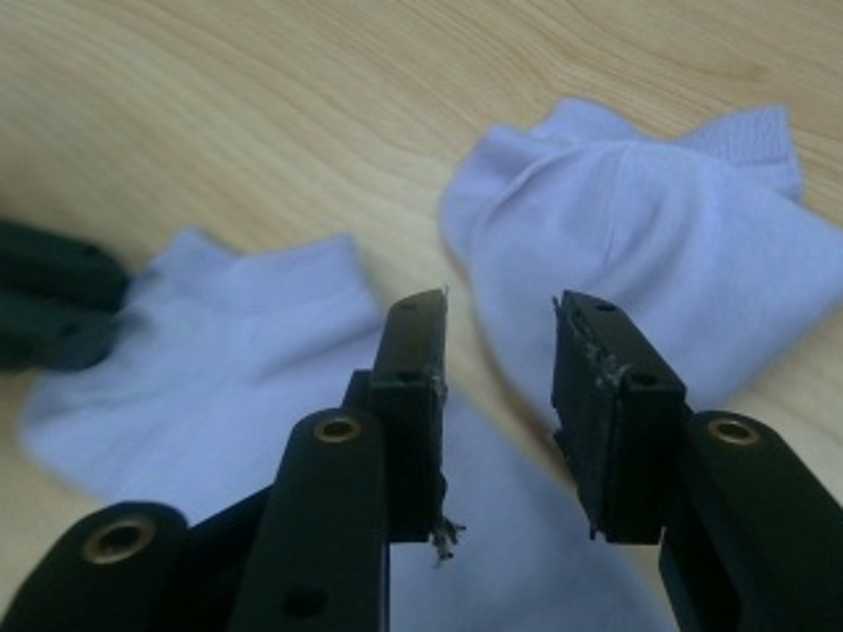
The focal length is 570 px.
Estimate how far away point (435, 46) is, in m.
0.20
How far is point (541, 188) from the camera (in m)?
0.16
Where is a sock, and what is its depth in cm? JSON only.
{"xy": [594, 209], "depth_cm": 15.3}
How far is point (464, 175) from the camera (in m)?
0.17
